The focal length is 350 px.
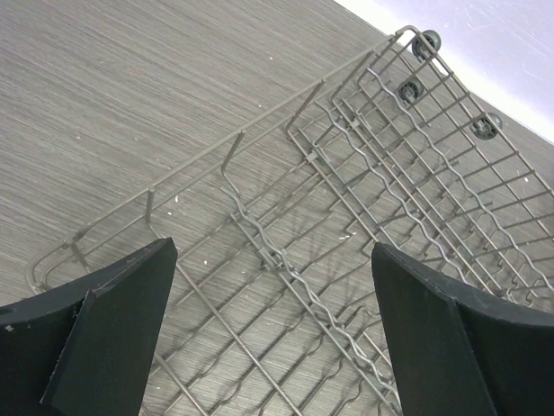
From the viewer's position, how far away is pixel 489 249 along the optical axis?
46.0 centimetres

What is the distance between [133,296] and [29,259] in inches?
8.71

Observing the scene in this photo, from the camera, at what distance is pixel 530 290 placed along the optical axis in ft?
1.500

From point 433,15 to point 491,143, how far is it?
0.207 meters

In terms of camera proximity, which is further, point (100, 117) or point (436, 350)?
point (100, 117)

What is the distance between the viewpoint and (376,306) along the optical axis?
0.369 metres

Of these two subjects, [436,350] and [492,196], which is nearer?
[436,350]

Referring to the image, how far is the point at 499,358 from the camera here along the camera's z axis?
6.5 cm

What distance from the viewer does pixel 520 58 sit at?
522 mm

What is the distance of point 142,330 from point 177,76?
31.5 centimetres

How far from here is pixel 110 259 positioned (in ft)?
0.956

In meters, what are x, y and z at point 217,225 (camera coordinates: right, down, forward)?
(-0.057, 0.017, 0.333)

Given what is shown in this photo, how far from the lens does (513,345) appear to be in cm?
6.1

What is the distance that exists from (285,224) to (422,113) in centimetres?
27.6

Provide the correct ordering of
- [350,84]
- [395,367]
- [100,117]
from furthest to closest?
[350,84] > [100,117] > [395,367]

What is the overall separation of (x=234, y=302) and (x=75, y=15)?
32.2cm

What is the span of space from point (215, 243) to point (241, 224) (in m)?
0.032

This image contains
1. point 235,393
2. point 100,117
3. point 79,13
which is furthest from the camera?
point 79,13

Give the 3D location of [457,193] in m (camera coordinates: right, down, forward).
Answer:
(0.242, -0.020, 0.469)

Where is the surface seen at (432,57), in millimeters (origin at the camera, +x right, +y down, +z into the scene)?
(181, -176, 408)

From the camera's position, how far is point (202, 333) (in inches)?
11.78

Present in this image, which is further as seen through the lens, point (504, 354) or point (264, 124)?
point (264, 124)

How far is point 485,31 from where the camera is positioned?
0.501 metres
